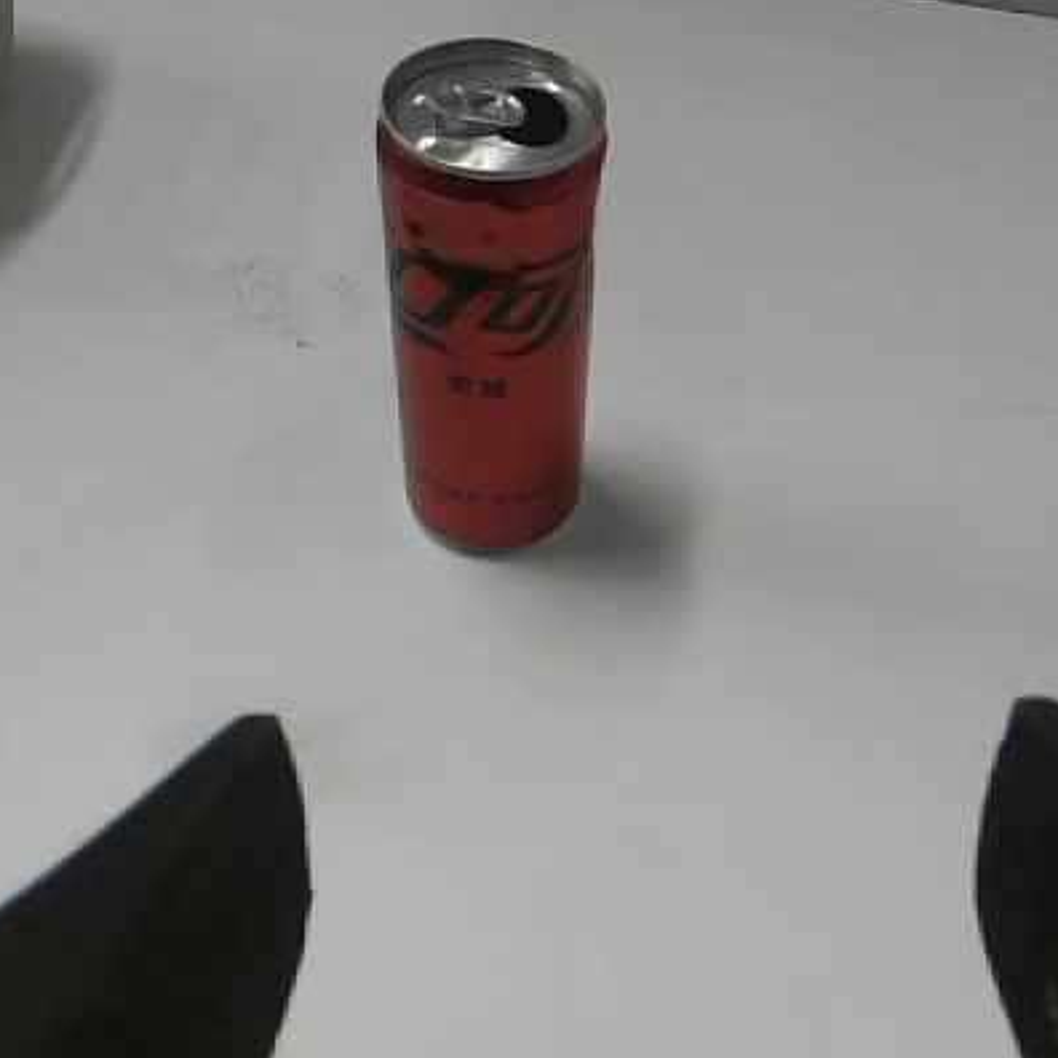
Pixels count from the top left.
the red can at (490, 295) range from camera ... 31.5 cm
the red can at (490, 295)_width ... 5.0 cm
